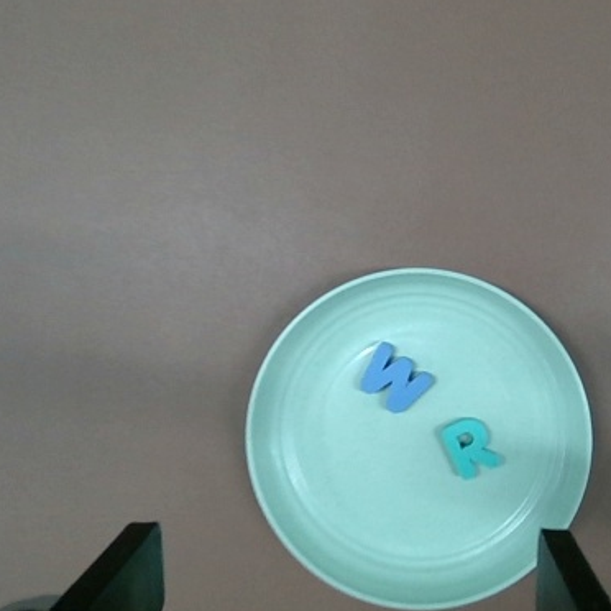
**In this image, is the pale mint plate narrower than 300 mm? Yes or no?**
yes

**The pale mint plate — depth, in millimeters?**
392

